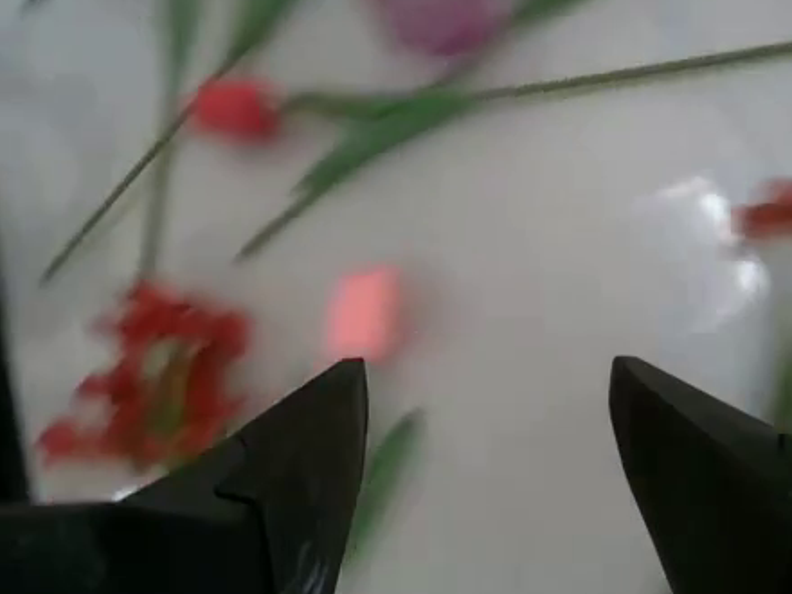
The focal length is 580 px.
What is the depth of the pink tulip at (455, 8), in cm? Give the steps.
Real span ~ 5.5 cm
Endpoints: (380, 8), (499, 8)
Span in the image = 499 - 380 = 119 px
Distance = focal length * real span / span in the image = 580 * 5.5 / 119 = 26.8 cm
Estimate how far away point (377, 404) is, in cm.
28.4
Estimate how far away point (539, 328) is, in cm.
26.3
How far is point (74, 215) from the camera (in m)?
0.38
